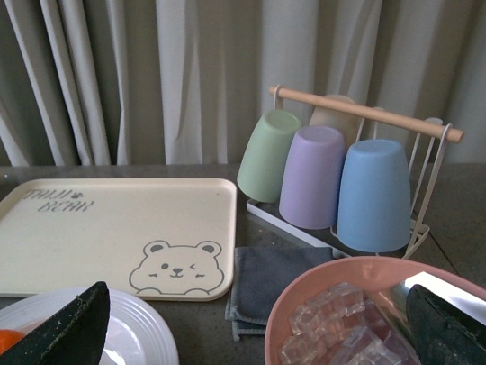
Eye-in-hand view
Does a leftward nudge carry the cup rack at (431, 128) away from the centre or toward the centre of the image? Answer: toward the centre
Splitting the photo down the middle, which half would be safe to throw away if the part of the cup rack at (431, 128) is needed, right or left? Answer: left
